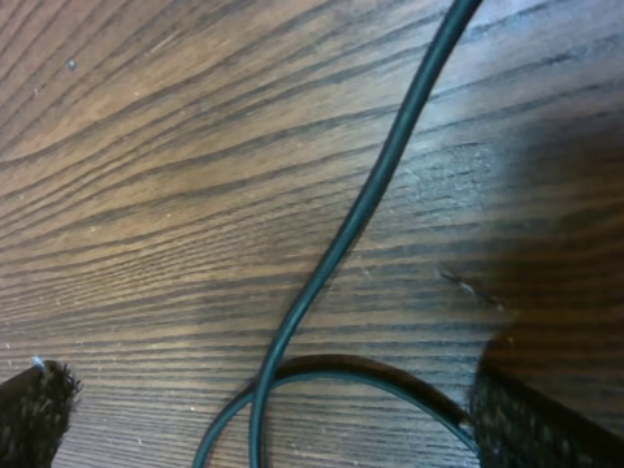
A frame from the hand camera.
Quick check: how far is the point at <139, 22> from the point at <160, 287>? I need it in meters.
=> approx 0.086m
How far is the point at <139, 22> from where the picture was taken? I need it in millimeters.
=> 122mm, roughly.
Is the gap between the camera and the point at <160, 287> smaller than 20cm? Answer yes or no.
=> yes
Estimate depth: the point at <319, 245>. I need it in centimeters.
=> Its depth is about 11.4cm.
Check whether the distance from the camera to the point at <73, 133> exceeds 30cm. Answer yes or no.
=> no
